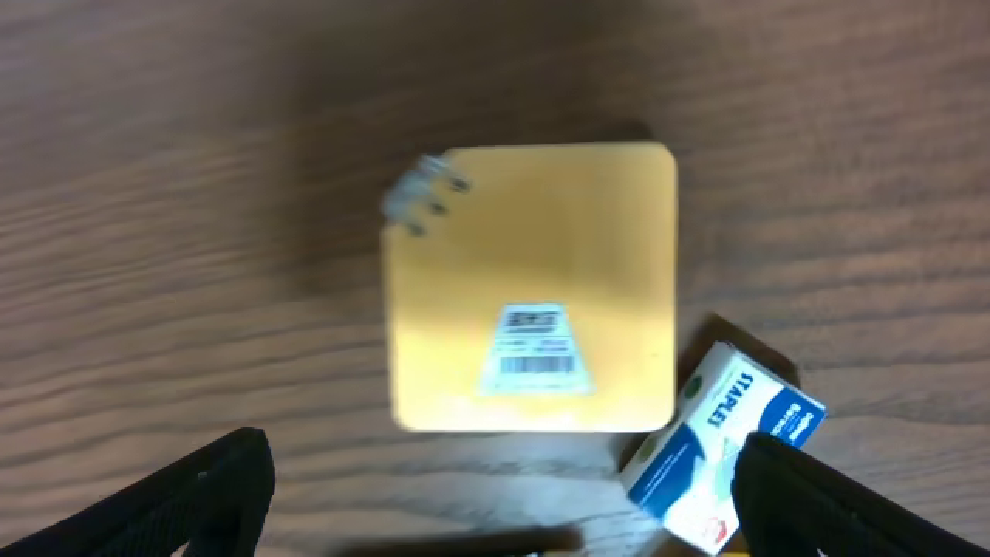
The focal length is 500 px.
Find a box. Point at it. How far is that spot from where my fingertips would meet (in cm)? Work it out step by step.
Where the fingertips would meet: pixel (493, 457), depth ≈ 9.5 cm
Box: pixel (737, 401), depth ≈ 13.5 cm
Ahead = object depth - fingertip depth = 13.5 - 9.5 = 4.0 cm
Right of the fingertips ≈ 6.5 cm
Down from the fingertips ≈ -0.1 cm
Straight-line distance = sqrt(ahead^2 + right^2 + down^2) = sqrt(4.0^2 + 6.5^2 + (-0.1)^2) = 7.6 cm
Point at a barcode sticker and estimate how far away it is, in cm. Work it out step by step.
Location: (534, 364)
Edges: (536, 305), (536, 393)
Span in pixels = 393 - 305 = 88 px
Physical span ≈ 2.6 cm
Depth = focal length * physical span / span in pixels = 500 * 2.6 / 88 = 14.8 cm
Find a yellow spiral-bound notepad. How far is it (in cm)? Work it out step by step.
Location: (531, 231)
Edges: (384, 287), (673, 287)
Span in pixels = 673 - 384 = 289 px
Physical span ≈ 8.0 cm
Depth = focal length * physical span / span in pixels = 500 * 8.0 / 289 = 13.8 cm
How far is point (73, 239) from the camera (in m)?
0.17
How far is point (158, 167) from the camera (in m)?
0.16
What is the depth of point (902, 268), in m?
0.14
